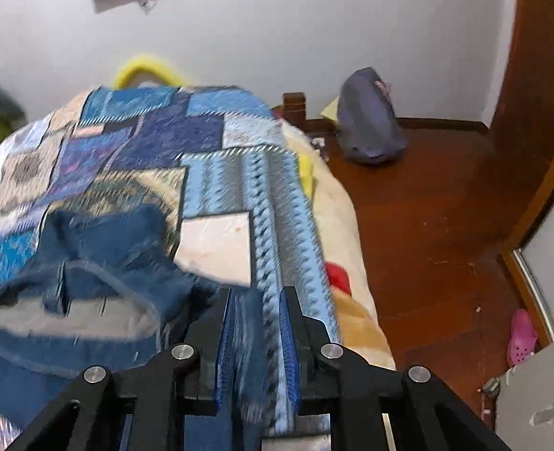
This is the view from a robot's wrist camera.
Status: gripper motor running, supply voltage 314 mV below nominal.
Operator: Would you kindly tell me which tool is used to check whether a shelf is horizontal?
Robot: A spirit level
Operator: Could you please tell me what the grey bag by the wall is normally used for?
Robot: Carrying belongings
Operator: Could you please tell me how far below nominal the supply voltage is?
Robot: 314 mV
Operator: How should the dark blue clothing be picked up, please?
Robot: Gently pinch a raised fold
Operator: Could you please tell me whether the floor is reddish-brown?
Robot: Yes, the floor is reddish-brown.
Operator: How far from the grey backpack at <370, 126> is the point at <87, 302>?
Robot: 1.338 m.
